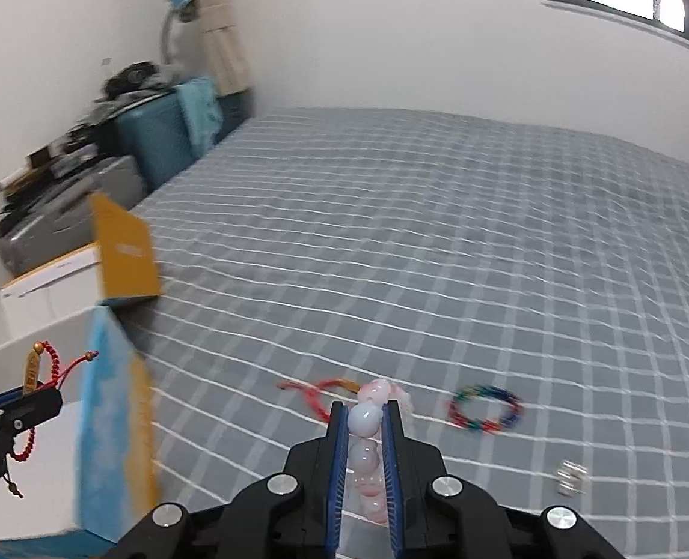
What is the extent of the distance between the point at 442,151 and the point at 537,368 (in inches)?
24.95

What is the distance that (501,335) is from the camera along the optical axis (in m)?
0.390

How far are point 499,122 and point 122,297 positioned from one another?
3.238 ft

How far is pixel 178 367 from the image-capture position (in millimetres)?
397

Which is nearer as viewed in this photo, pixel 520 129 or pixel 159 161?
pixel 520 129

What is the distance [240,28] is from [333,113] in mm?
505

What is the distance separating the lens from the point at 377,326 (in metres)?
0.422

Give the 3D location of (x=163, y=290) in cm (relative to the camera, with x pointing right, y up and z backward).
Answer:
(-28.6, -1.2, -53.8)

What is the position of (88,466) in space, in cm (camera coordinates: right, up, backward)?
(-18.6, -12.4, -19.0)

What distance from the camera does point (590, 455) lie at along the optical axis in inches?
9.82

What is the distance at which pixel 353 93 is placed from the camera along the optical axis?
1.079m

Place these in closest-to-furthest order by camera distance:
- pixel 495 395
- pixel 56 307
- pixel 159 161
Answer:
1. pixel 495 395
2. pixel 56 307
3. pixel 159 161

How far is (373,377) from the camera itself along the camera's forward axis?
0.362 m

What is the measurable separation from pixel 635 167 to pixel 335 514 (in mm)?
1011

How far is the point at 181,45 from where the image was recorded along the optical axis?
3.580ft

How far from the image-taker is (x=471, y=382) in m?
0.343

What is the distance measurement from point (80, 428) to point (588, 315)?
1.806ft

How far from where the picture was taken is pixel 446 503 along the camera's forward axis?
63 mm

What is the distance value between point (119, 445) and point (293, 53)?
1.207m

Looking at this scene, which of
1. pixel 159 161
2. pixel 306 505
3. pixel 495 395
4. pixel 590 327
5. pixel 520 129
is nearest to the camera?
pixel 306 505

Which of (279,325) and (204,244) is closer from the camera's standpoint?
(279,325)

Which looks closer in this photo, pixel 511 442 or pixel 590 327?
pixel 511 442

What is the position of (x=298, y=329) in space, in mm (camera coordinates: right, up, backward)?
(-54, -59, -430)
